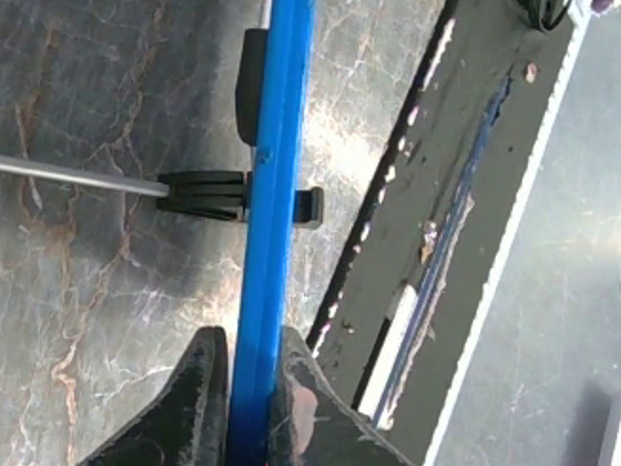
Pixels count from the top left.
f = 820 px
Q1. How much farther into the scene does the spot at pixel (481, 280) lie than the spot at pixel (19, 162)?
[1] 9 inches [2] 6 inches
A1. 1

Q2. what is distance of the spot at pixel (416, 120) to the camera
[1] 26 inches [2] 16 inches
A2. 2

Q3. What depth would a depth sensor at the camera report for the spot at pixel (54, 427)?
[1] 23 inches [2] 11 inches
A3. 2

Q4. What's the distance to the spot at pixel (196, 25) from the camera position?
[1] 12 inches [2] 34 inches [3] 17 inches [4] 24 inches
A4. 1

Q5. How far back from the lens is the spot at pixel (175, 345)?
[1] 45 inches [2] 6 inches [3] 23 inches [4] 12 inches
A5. 4

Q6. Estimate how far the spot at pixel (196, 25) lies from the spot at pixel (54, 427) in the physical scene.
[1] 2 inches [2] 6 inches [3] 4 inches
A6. 2

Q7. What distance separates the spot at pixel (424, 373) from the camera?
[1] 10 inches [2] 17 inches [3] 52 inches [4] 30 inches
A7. 2

